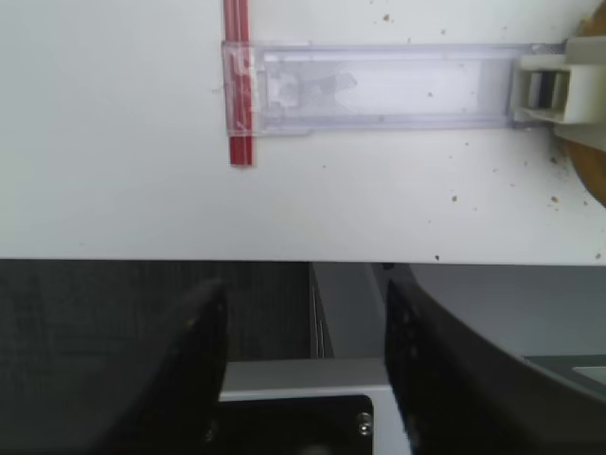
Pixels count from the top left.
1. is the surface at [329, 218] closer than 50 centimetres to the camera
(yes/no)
Yes.
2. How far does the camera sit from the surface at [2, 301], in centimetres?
101.1 centimetres.
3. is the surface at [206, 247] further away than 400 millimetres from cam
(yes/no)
No.
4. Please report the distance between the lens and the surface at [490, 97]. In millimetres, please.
202 millimetres.
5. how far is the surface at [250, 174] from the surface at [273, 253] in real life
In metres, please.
0.040 metres.
